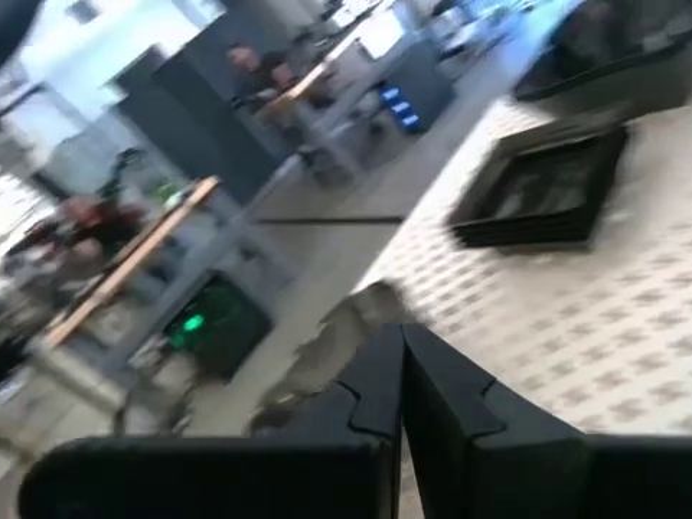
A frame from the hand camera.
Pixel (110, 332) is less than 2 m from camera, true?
No.

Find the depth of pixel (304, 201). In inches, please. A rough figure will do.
164 in.

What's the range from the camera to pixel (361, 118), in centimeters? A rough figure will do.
383 cm.

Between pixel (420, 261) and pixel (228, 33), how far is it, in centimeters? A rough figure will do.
376 cm.

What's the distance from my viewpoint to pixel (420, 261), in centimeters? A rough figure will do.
26 cm.

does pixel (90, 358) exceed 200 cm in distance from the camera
Yes.

